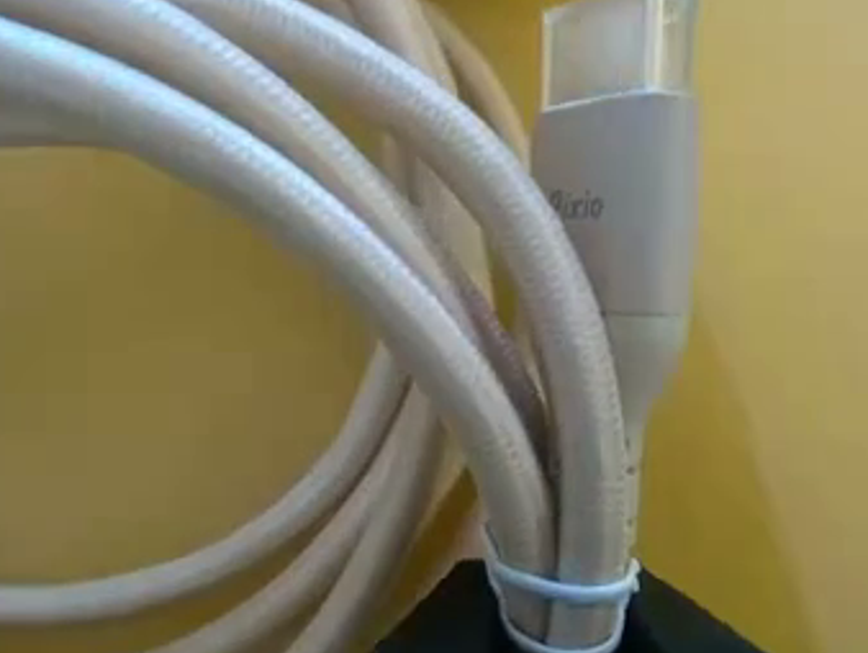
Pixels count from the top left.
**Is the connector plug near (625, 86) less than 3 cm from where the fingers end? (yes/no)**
no

